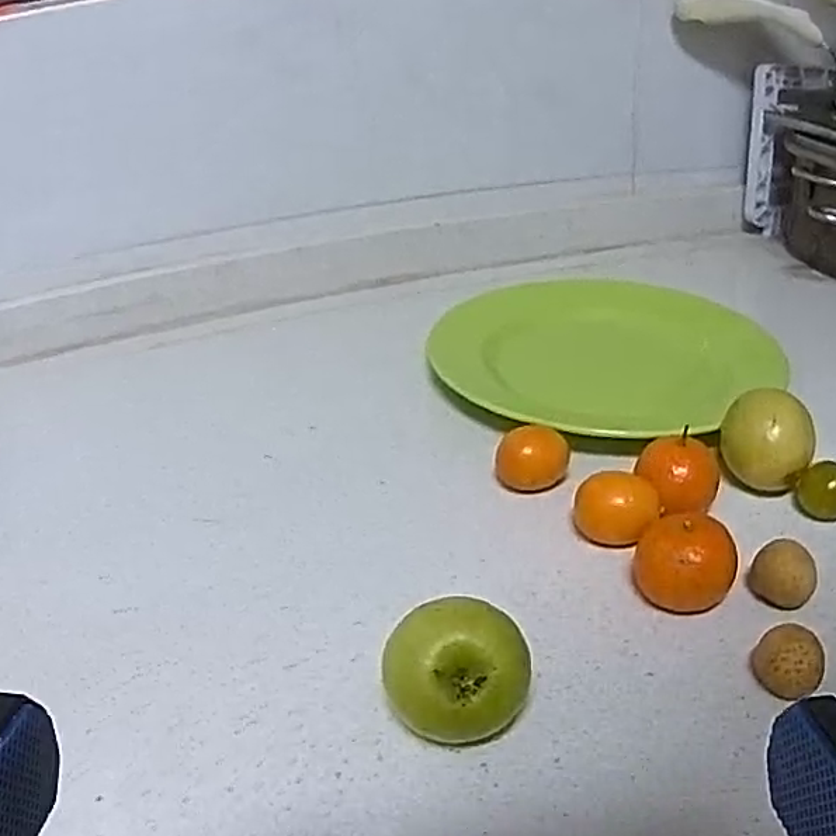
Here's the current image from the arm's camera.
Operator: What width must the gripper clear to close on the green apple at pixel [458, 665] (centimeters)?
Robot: 4.8 cm
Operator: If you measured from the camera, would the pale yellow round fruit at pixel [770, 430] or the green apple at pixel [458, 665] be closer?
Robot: The green apple
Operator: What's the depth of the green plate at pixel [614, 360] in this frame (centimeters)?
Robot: 53.1 cm
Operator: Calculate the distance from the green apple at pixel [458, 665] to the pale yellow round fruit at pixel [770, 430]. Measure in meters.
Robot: 0.209 m
